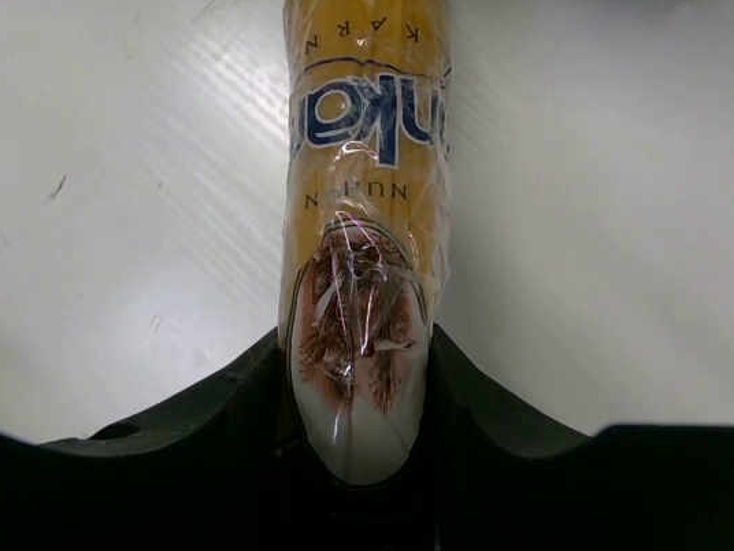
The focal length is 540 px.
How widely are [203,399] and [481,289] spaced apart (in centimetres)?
16.4

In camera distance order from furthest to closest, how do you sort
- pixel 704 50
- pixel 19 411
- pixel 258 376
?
pixel 19 411 > pixel 704 50 > pixel 258 376

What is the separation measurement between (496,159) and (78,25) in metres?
0.200

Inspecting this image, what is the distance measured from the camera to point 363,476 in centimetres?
10.8

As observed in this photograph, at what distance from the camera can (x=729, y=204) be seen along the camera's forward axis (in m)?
0.228

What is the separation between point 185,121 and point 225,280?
0.244 ft

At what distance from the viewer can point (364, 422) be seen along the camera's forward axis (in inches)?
4.23

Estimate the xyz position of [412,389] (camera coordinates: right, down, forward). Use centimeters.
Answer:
(1.0, 2.4, 11.3)

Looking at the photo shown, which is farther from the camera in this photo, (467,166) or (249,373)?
(467,166)

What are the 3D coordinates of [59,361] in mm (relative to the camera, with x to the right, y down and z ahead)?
(-144, 40, 255)

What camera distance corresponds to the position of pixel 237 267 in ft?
0.806

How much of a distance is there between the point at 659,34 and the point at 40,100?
0.280 metres

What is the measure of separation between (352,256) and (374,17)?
59 mm

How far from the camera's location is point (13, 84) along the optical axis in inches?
9.84

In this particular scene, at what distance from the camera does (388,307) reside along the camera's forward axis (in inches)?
4.48

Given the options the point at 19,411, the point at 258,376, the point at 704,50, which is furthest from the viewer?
the point at 19,411

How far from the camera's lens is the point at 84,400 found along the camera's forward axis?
10.03 inches

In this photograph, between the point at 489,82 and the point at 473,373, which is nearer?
the point at 473,373

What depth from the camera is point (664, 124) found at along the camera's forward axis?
0.228 metres

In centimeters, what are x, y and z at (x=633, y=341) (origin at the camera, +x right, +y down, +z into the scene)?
(11.7, 2.9, 23.3)

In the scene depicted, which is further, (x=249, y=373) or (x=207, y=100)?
(x=207, y=100)

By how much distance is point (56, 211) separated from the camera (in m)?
0.251

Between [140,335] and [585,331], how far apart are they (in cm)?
20.2
